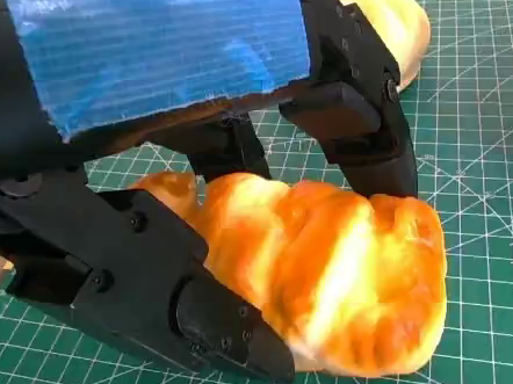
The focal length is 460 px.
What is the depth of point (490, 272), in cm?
16.2
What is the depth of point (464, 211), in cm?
18.1
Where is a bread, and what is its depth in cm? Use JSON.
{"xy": [341, 267], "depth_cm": 11.2}
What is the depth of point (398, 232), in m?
0.12
